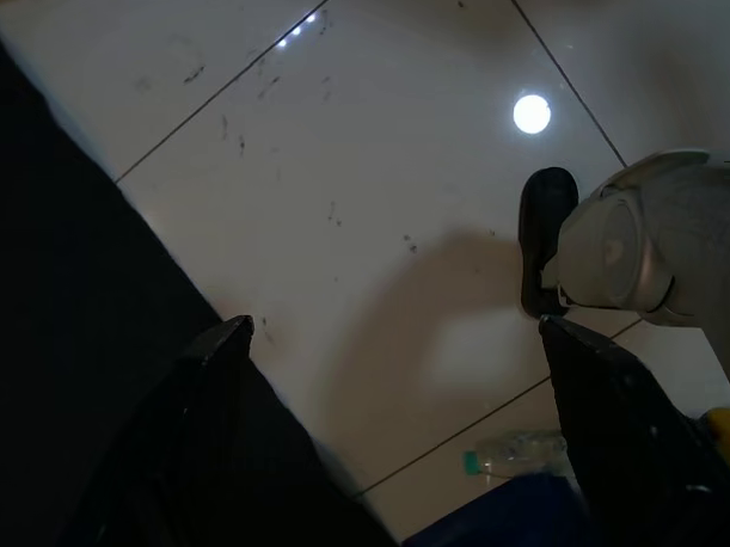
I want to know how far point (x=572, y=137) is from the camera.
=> Point (x=572, y=137) sits about 56.0 cm away.
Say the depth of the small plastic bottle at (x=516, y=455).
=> Maybe 58.9 cm.
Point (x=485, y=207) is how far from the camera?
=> Estimated at 58.6 cm.
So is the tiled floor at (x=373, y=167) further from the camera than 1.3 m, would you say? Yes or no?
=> No.
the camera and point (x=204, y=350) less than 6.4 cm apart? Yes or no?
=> No.
